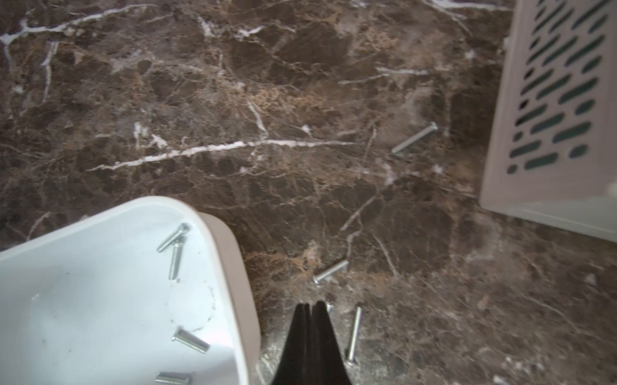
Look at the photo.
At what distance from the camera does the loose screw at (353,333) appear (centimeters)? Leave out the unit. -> 18.2
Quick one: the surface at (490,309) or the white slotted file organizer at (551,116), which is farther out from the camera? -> surface at (490,309)
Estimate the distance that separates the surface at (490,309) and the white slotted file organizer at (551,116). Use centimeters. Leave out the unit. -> 14.1
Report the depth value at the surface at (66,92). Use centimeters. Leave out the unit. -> 24.3
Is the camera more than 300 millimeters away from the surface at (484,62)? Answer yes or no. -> No.
